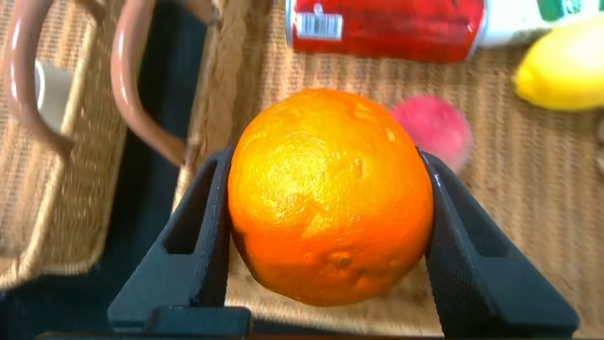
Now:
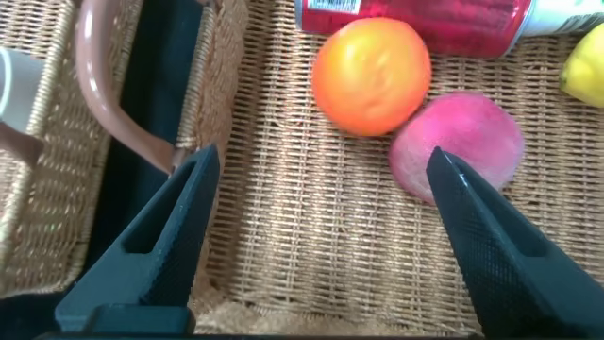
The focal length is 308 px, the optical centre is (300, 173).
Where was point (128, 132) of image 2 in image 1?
[149, 132]
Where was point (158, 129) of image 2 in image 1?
[170, 128]
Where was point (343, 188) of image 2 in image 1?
hidden
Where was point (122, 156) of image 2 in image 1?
[136, 152]
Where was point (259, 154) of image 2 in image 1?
hidden
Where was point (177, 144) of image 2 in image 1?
[188, 141]
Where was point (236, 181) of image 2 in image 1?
hidden
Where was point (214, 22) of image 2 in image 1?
[217, 38]
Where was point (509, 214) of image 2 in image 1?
on the gripper
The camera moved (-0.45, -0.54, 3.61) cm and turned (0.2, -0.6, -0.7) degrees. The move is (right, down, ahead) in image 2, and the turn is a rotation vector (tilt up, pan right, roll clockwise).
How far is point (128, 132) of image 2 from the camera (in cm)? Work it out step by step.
Same point in image 1: (149, 132)
Lens distortion: small
Without the rotation = (149, 132) rotated by (-0.2, 0.6, 0.7) degrees = (154, 131)
Shift in x = 154 - 128 = 26 px
Pixels from centre = 154 - 300 = -146 px
Depth = (focal length * move right - pixels from centre * move ahead) / shift = (308 * (-0.45) - (-146) * 3.61) / 26 = (-138.6 - (-527.06)) / 26 = 388.46 / 26 = 14.9 cm
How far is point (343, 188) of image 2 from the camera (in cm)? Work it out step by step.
Same point in image 1: hidden, so can't triangulate
Depth: about 23.2 cm
